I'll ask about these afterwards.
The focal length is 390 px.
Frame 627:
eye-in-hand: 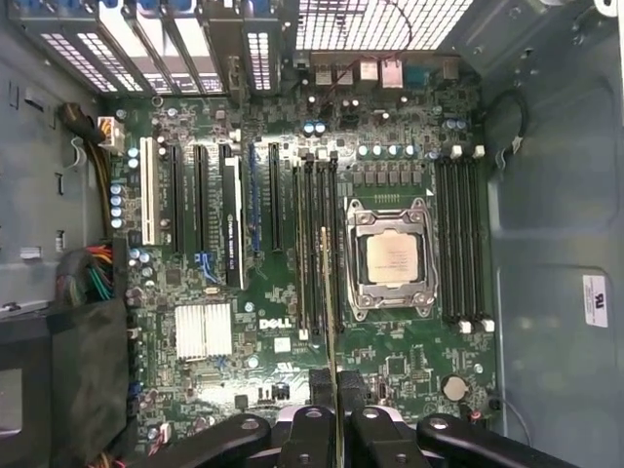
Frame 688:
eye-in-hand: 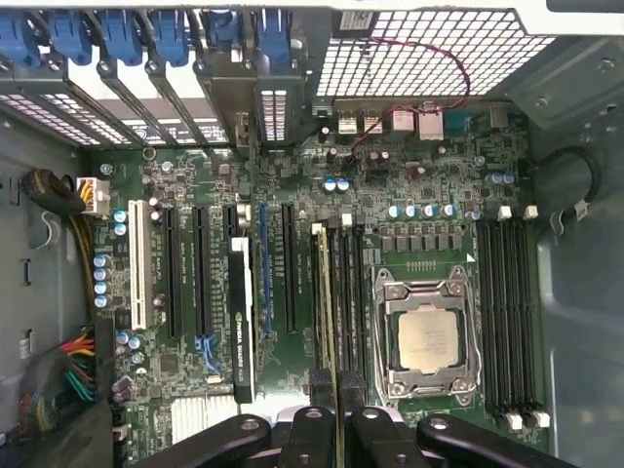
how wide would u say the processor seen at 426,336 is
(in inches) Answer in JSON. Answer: {"answer_in": 1.7}
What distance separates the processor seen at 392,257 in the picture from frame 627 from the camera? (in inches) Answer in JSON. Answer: {"answer_in": 12.8}
